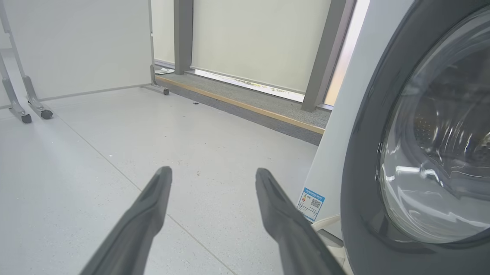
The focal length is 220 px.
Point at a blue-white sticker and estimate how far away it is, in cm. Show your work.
Location: (311, 204)
Edge pixels: (299, 200), (319, 209)
Size in pixels = √((319 - 299)² + (209 - 200)²) = 22 px
Physical size ≈ 6.7 cm
Distance = focal length × physical size / size in pixels = 220 × 6.7 / 22 = 67.0 cm
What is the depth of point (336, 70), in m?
1.326
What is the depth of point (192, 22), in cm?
193.7
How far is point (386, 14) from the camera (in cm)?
40.8
